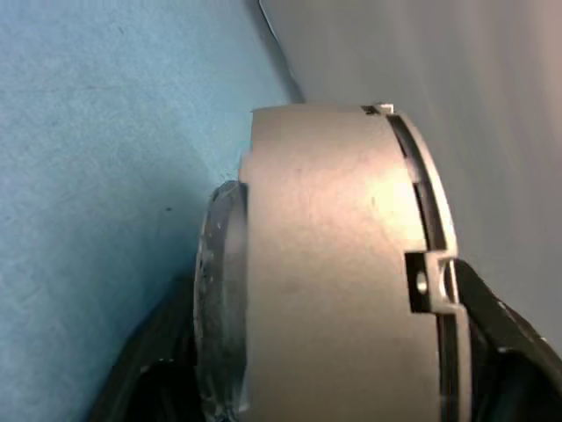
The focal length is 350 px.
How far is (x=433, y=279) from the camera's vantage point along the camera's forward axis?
0.063m

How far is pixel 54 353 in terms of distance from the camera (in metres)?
0.066

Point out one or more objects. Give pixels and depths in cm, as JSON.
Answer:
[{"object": "puck", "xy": [334, 265], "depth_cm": 6.0}]

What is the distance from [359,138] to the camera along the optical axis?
0.234 ft

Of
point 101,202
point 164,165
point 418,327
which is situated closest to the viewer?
point 418,327

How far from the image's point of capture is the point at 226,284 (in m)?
0.067

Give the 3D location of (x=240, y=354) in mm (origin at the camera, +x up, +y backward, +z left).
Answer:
(-26, -65, 8)

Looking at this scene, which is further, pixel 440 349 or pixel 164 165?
pixel 164 165

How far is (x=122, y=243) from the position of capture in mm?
89

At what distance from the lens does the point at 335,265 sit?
6.0cm

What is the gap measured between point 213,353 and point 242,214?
28 millimetres

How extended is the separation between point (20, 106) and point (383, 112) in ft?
0.278

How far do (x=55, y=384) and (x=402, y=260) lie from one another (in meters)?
0.068

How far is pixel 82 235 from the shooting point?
0.081 metres

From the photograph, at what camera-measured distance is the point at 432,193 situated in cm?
6.7

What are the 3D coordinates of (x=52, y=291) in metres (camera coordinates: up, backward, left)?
(-0.016, -0.070, 0.047)

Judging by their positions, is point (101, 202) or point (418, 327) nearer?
point (418, 327)

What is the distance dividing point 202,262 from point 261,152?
0.026 m
